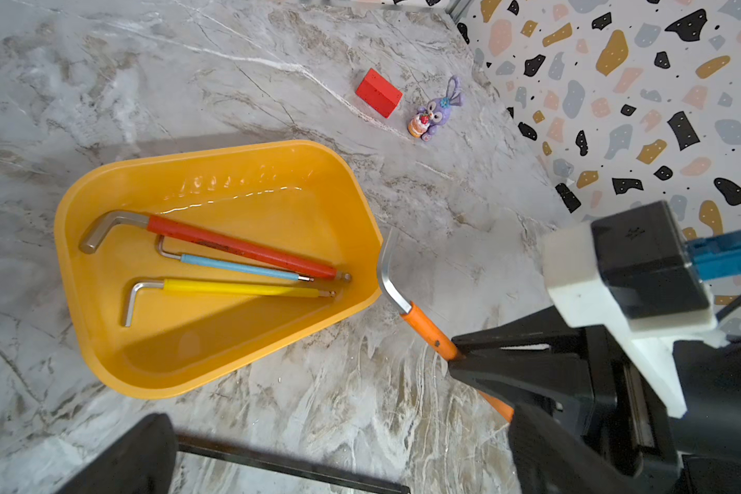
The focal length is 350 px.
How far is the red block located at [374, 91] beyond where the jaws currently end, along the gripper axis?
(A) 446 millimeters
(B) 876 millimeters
(A) 446 millimeters
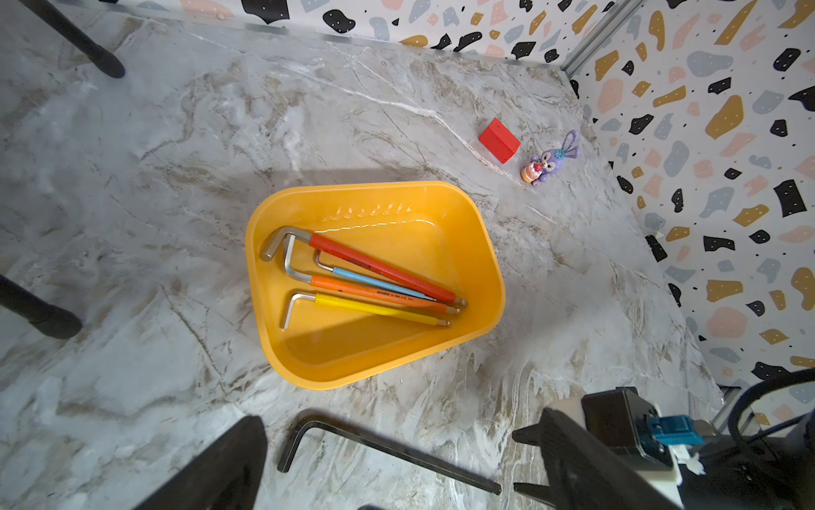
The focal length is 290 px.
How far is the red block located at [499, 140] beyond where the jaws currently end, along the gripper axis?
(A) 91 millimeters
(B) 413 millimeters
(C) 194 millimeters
(B) 413 millimeters
